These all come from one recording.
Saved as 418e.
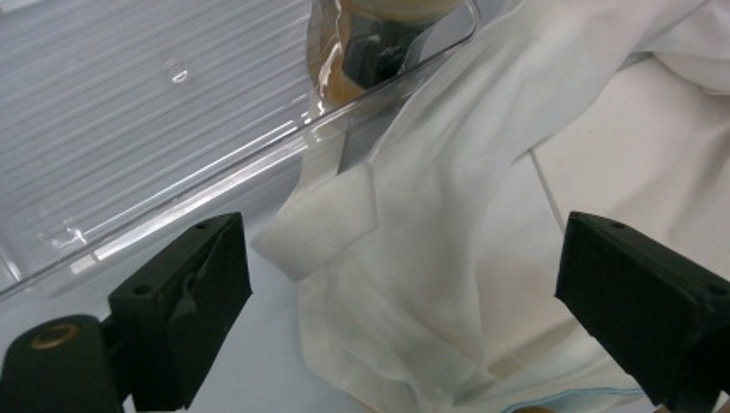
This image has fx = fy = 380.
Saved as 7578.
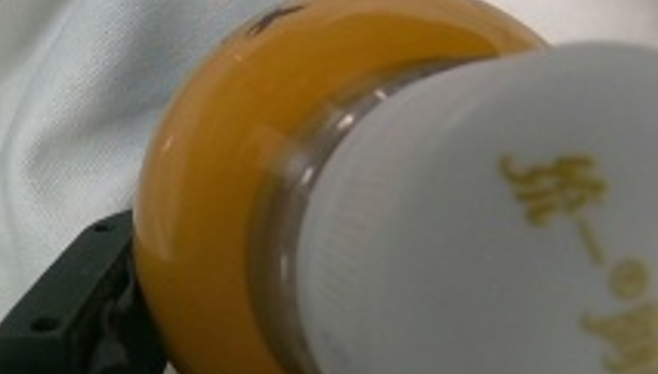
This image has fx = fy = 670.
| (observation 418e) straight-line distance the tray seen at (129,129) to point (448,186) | 7.0 inches |
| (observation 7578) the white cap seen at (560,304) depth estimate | 1.9 inches |
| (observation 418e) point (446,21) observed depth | 9.1 inches |
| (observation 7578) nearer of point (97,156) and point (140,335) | Point (140,335) |
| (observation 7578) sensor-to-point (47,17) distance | 6.2 inches |
